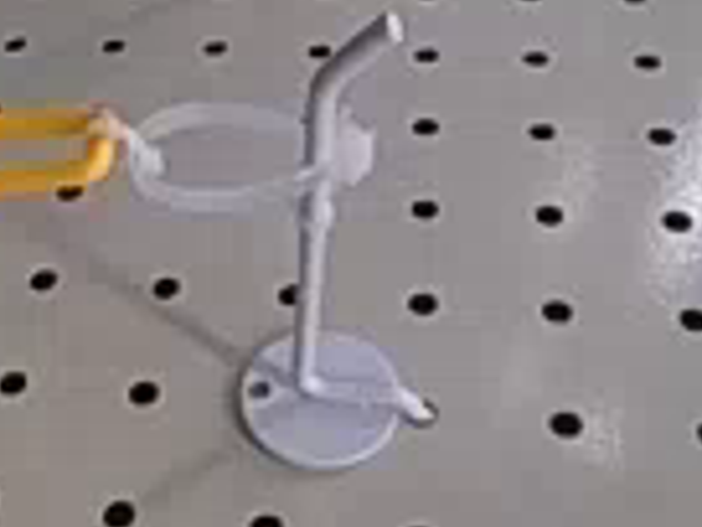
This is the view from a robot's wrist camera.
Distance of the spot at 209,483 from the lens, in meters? 0.221
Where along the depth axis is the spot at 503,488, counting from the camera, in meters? 0.223
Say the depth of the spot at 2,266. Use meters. 0.256
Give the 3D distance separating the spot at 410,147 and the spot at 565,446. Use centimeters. 9.1
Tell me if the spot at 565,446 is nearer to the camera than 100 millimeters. No
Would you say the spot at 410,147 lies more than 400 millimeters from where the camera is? No
